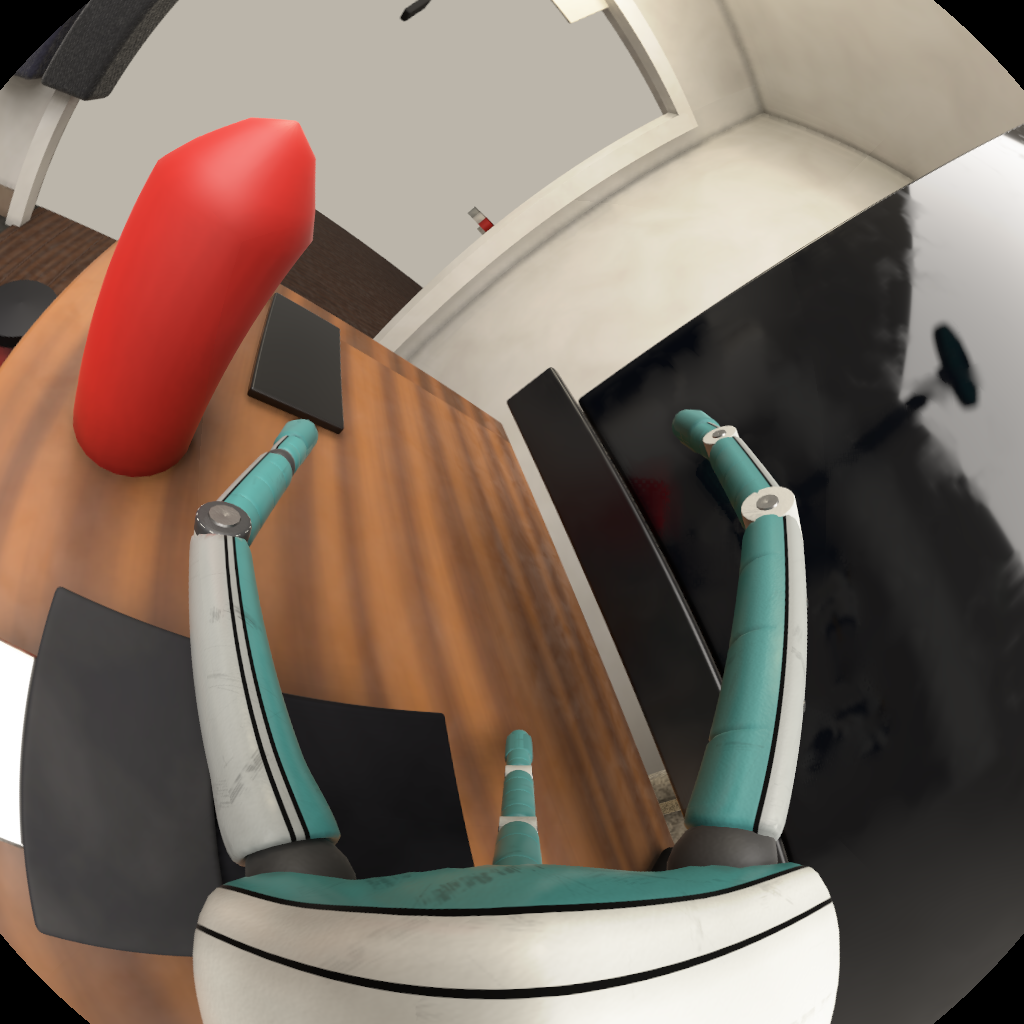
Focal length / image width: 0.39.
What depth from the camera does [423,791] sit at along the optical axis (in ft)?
0.367

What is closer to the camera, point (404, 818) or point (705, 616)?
point (404, 818)

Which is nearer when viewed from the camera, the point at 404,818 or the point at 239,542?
the point at 239,542

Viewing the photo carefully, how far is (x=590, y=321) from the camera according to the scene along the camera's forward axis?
1.318 metres

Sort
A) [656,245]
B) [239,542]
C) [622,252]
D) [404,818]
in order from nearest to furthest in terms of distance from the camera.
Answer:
[239,542]
[404,818]
[656,245]
[622,252]

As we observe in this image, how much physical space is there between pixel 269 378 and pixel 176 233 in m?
0.166

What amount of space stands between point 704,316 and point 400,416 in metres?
0.263

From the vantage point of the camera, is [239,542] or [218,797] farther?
[239,542]

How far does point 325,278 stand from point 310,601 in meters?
2.930

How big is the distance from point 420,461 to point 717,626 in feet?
0.859

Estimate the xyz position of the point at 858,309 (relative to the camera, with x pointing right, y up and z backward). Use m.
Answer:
(0.190, 0.111, -0.140)

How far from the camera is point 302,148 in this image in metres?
0.075

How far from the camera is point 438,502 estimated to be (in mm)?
322

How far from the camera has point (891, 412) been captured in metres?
0.126

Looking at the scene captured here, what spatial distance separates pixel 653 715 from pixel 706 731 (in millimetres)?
26

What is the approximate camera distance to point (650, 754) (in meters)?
0.865

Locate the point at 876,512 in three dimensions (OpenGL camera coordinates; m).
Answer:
(0.163, 0.000, -0.126)

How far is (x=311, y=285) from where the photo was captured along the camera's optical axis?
205.0 centimetres

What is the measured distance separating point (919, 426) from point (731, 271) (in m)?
1.309

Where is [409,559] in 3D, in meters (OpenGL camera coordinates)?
(-0.067, -0.031, -0.255)

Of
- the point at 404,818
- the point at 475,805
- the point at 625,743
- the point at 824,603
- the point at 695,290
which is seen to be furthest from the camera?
the point at 695,290

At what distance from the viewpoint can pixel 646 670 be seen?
16.8cm

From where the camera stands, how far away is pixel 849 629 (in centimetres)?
12.4
